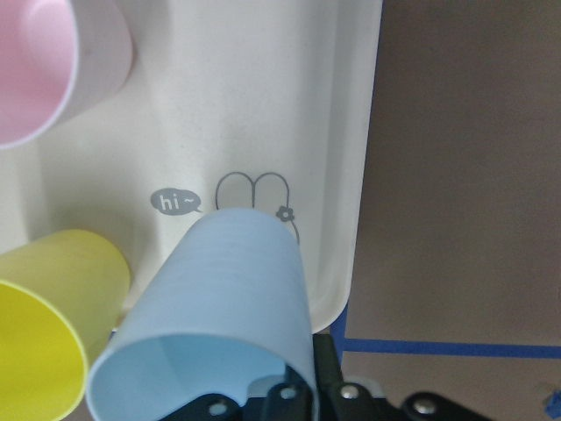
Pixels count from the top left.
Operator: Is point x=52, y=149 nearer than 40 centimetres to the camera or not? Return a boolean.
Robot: True
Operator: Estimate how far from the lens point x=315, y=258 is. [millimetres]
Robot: Approximately 244 millimetres.
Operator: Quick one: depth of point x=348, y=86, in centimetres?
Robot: Approximately 21 centimetres.
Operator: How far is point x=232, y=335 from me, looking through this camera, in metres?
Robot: Approximately 0.11 metres.
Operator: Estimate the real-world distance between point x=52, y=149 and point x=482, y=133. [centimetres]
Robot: Approximately 23 centimetres.
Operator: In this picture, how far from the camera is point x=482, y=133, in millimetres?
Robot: Approximately 222 millimetres.
